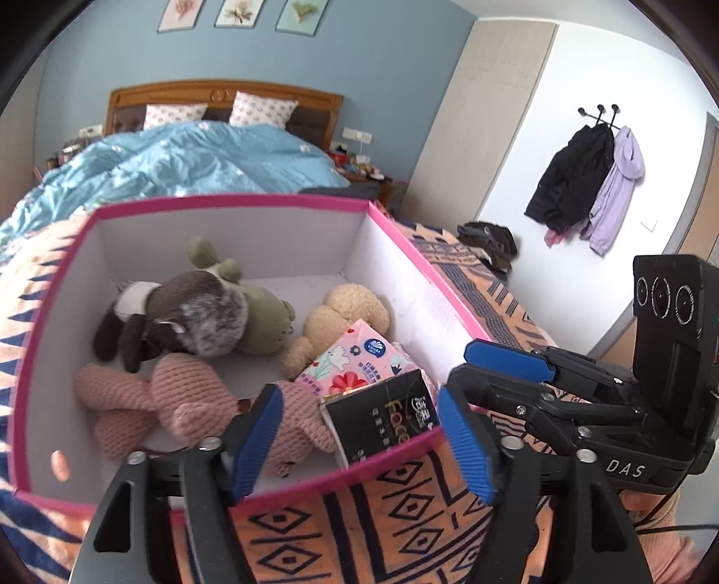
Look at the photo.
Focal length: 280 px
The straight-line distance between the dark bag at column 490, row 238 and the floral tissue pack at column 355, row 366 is 143.3 centimeters.
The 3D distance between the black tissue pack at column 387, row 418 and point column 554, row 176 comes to 141.9 centimeters.
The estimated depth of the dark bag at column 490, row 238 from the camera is 135.5 centimeters.
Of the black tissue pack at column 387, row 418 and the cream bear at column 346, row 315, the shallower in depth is the black tissue pack.
